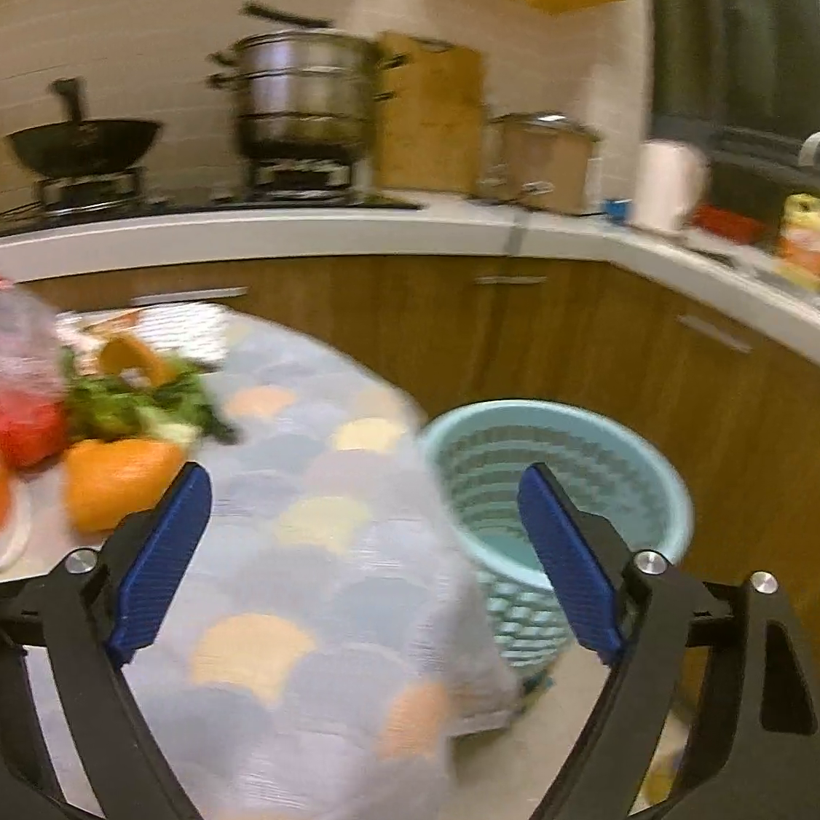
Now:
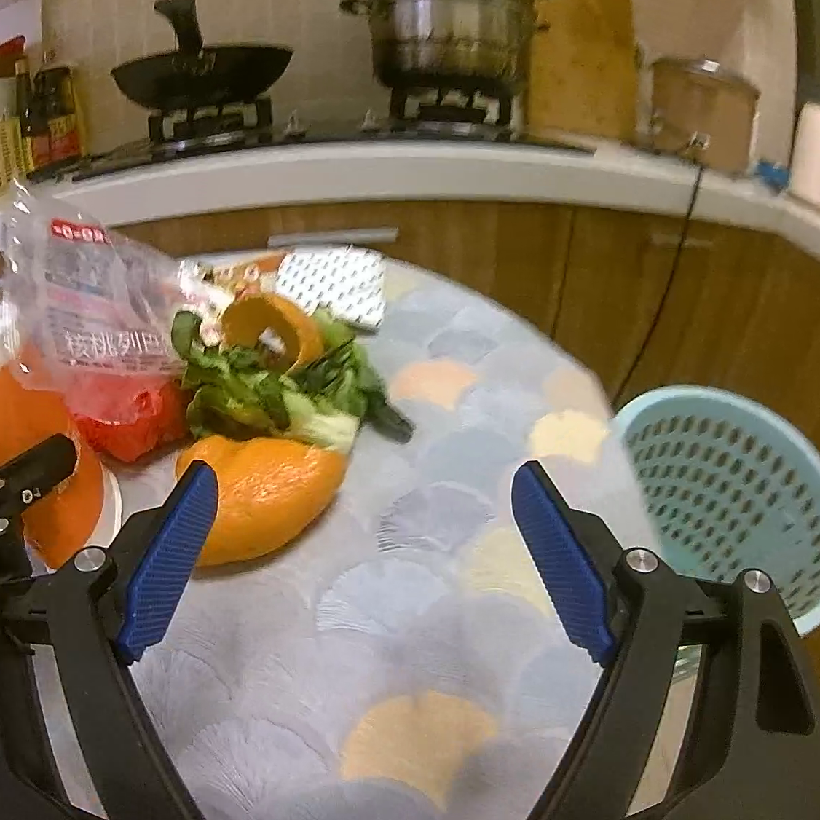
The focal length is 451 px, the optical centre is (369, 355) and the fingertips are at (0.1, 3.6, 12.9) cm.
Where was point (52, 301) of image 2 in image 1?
out of view
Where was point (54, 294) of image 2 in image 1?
out of view
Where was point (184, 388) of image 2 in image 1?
[65, 407]
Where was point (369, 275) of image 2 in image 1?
[213, 324]
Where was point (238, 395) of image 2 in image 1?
[106, 410]
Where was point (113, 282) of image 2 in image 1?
[18, 324]
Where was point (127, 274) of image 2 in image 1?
[27, 320]
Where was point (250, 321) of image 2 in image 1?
[117, 359]
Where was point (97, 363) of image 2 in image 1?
[5, 380]
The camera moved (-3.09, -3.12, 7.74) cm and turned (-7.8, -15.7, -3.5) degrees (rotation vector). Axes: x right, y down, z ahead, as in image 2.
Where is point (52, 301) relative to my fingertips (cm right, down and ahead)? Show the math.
Same point in image 1: out of view, so can't triangulate
Depth ≈ 15.2 cm
Right of the camera ≈ -13.2 cm
Down from the camera ≈ -2.3 cm
Offset = (right, down, depth) - fingertips = (-13.2, -2.3, 15.2) - (0.1, 3.6, 12.9) = (-13.3, -5.9, 2.3) cm
Between the fingers? no
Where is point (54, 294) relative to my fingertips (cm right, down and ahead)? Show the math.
Same point in image 1: out of view, so can't triangulate
Depth ≈ 15.4 cm
Right of the camera ≈ -13.3 cm
Down from the camera ≈ -2.6 cm
Offset = (right, down, depth) - fingertips = (-13.3, -2.6, 15.4) - (0.1, 3.6, 12.9) = (-13.4, -6.2, 2.5) cm
Between the fingers? no
